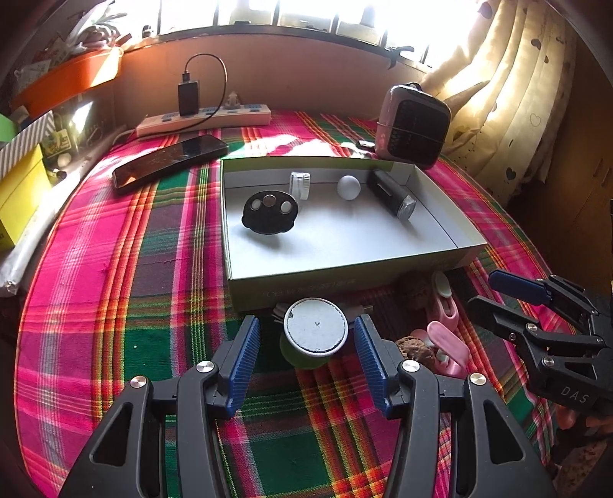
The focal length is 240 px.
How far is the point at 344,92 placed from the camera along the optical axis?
48.7 cm

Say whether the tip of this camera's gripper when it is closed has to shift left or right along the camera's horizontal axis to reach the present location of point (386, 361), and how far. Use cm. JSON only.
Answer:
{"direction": "right", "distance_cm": 3.1}

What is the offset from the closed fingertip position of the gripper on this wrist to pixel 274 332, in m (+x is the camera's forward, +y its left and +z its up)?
(0.015, 0.020, -0.011)

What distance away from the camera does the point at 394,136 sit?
1.005 feet

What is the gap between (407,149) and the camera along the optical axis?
32.0 centimetres

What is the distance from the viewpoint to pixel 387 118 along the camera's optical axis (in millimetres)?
292

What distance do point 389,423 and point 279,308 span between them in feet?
0.339

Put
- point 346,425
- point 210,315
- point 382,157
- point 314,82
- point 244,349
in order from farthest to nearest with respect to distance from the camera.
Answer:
1. point 314,82
2. point 382,157
3. point 210,315
4. point 346,425
5. point 244,349

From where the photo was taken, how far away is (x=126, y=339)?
0.119 m

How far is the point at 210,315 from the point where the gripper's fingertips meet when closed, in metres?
0.065

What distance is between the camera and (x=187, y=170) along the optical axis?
25.0 centimetres

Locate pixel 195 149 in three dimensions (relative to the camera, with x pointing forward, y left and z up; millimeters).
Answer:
(268, 150, 150)

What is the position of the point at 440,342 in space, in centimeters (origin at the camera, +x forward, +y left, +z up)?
(12.7, -8.6, -5.3)

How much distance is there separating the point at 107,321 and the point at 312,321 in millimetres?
149

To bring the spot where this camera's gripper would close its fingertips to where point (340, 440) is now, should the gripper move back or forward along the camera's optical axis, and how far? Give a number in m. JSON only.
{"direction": "back", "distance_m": 0.025}

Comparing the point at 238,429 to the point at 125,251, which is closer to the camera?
the point at 238,429

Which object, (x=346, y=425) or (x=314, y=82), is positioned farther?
(x=314, y=82)

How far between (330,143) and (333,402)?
1.208 feet

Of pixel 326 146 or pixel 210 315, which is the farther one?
pixel 326 146

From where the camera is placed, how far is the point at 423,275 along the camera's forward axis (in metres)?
0.169

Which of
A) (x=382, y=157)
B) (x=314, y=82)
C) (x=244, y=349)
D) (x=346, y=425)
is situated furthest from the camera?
(x=314, y=82)

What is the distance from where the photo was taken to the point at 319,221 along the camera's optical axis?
218mm

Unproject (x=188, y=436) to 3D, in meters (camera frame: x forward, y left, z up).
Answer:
(0.044, 0.031, -0.047)

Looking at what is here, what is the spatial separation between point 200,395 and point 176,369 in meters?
0.077

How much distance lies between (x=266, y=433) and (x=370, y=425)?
61 millimetres

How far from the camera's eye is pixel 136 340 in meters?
0.121

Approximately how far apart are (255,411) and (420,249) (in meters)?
0.203
